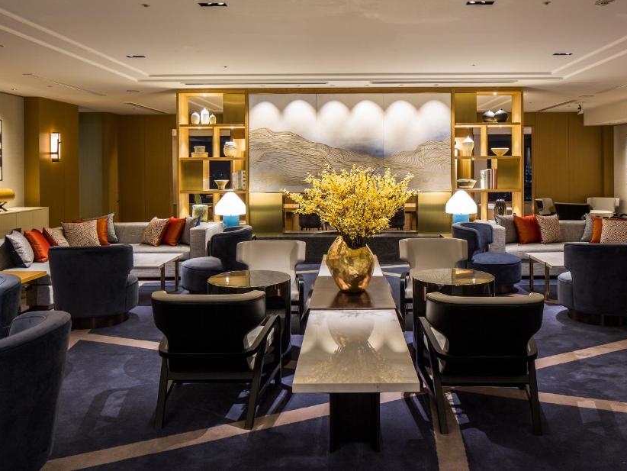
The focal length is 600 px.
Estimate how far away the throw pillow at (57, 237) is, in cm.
759.8
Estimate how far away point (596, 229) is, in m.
8.09
